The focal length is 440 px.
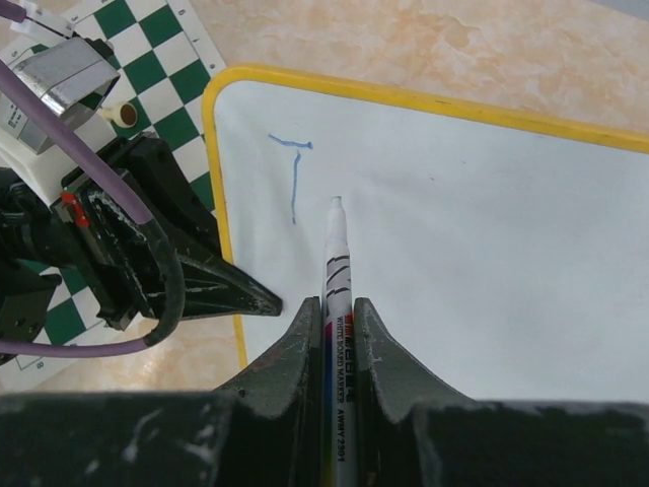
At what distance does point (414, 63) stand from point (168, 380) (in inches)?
14.83

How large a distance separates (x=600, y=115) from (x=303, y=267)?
321mm

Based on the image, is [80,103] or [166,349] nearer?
[80,103]

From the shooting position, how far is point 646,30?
1.268 feet

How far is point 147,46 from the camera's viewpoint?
463mm

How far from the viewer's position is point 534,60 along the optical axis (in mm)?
399

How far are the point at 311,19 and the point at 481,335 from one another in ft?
1.18

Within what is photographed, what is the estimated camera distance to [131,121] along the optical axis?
44.9 centimetres

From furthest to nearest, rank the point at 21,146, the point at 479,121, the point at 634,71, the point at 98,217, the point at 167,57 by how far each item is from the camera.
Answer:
the point at 167,57 > the point at 634,71 > the point at 98,217 > the point at 21,146 > the point at 479,121

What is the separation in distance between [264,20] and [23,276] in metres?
0.32

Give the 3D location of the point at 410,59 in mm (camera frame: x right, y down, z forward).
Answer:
(83, -177, 418)

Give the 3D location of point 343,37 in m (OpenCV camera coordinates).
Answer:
(0.019, -0.204, 0.432)

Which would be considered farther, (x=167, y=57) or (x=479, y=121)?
(x=167, y=57)

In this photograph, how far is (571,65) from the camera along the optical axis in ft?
1.29

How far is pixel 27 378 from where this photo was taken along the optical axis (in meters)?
0.43

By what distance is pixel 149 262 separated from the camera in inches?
9.87

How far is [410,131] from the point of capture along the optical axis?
0.610 ft
